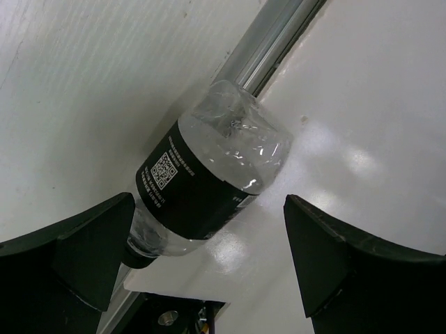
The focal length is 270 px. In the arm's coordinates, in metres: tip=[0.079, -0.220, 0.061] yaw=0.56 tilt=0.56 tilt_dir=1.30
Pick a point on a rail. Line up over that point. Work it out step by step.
Rail: pixel (278, 35)
Going straight down, the gripper lands at: (207, 200)
Offset right in the image ≈ 0.072 m
Offset up in the image ≈ 0.077 m
Image right, in the arm's axes = (cos(yaw), sin(yaw)) = (cos(0.56), sin(0.56)) = (0.847, 0.531)
Image up, in the arm's axes = (-sin(yaw), cos(yaw)) = (-0.531, 0.847)
Move = offset right * image right + offset up * image up = 0.072 * (0.847, 0.531) + 0.077 * (-0.531, 0.847) = (0.020, 0.103) m
Target = tip + move = (0.079, -0.220) + (0.020, 0.103) = (0.099, -0.117) m
Length of the move = sqrt(0.020^2 + 0.103^2) = 0.105 m
Lined up before moving (within 0.02 m)? 0.105 >= 0.02, so no
